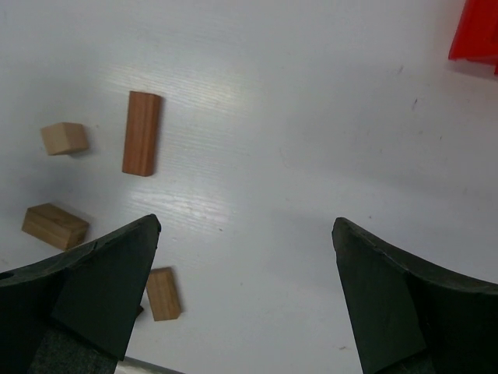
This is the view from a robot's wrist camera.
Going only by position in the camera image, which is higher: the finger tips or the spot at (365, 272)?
the finger tips

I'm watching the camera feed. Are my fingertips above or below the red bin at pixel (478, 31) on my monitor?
below

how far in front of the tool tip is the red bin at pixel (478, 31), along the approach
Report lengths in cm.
approximately 18.0 centimetres

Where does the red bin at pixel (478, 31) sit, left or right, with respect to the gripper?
right

